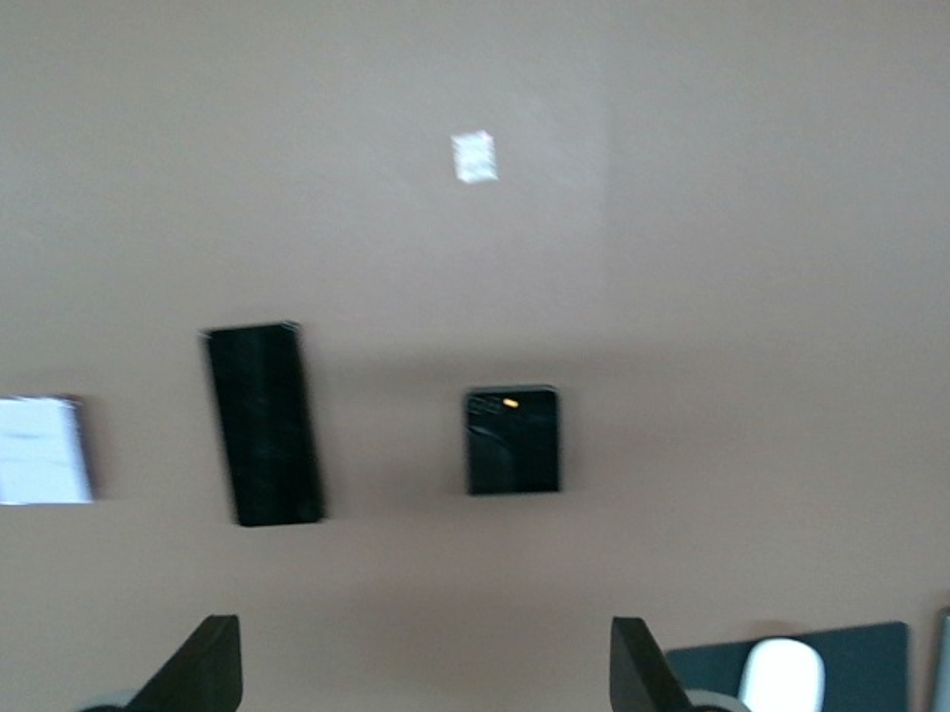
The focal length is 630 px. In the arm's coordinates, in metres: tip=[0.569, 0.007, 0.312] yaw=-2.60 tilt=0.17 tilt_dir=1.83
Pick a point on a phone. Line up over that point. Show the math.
Phone: pixel (254, 360)
Spot straight below the gripper: (471, 373)
Offset right in the picture ≈ -0.161 m
Offset up in the picture ≈ 0.015 m
Picture right, in the arm's axes = (cos(yaw), sin(yaw)) = (cos(-2.60), sin(-2.60)) = (-0.857, -0.516)
Picture up, in the arm's axes = (-sin(yaw), cos(yaw)) = (0.516, -0.857)
Move = offset right × picture right + offset up × picture up = -0.161 × (-0.857, -0.516) + 0.015 × (0.516, -0.857) = (0.146, 0.070) m
Target = tip + move = (0.569, 0.007) + (0.146, 0.070) = (0.715, 0.077) m
Distance to move = √(0.146² + 0.070²) = 0.162 m
Lined up already (within 0.02 m)? 0.162 ≥ 0.02, so no
